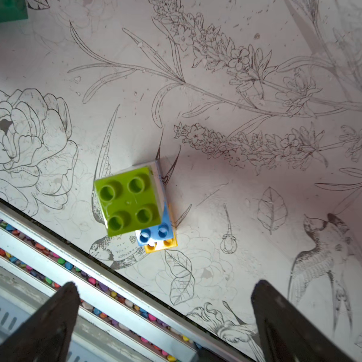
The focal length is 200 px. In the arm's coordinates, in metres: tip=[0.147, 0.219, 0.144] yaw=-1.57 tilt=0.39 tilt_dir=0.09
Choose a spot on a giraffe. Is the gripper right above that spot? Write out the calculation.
Giraffe: pixel (136, 209)
Where the gripper would land: (171, 215)
Error right in the picture ≈ -0.017 m
Error up in the picture ≈ 0.033 m
Picture right, in the arm's axes = (cos(yaw), sin(yaw)) = (cos(-1.57), sin(-1.57)) = (0.001, -1.000)
Picture up, in the arm's axes = (-sin(yaw), cos(yaw)) = (1.000, 0.001)
Move = error right × picture right + error up × picture up = -0.017 × (0.001, -1.000) + 0.033 × (1.000, 0.001) = (0.033, 0.017) m
Target = tip + move = (0.147, 0.219) + (0.033, 0.017) = (0.180, 0.236) m
Length of the move = √(0.033² + 0.017²) = 0.037 m
Lined up (within 0.02 m)? 0.037 ≥ 0.02, so no
